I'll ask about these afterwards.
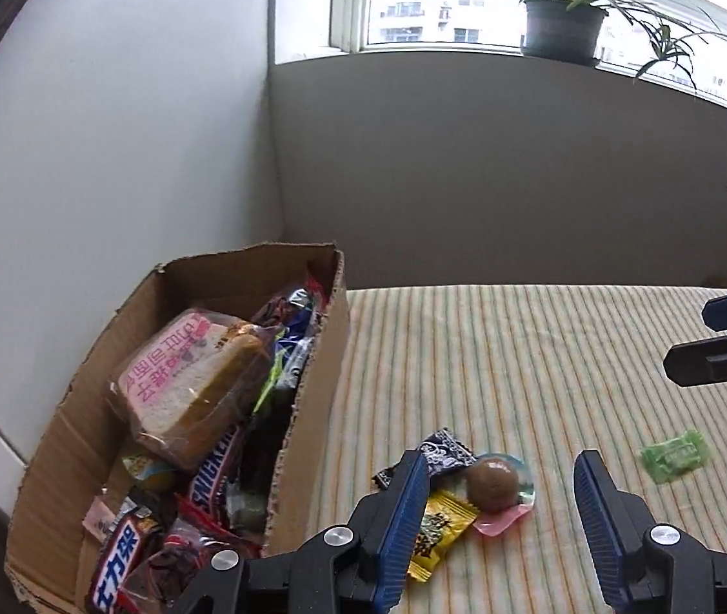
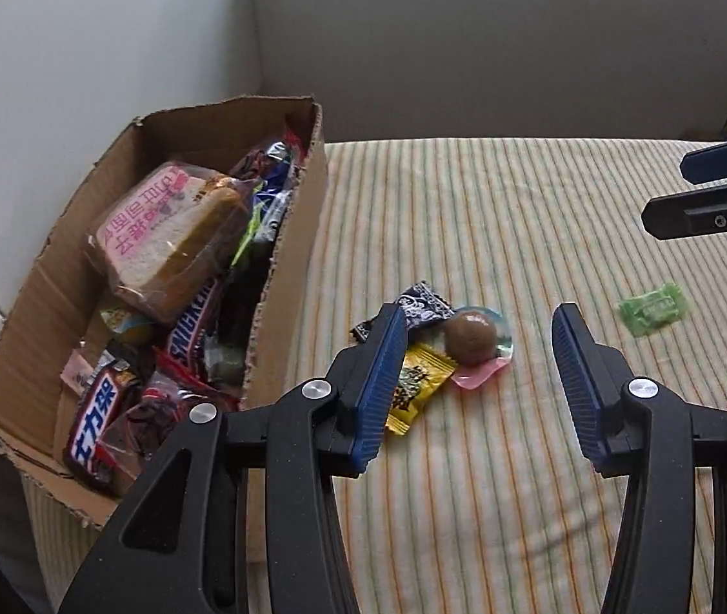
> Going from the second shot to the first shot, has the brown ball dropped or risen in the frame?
Dropped.
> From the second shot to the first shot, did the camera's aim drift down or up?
Up.
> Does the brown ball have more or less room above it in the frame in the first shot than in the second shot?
More.
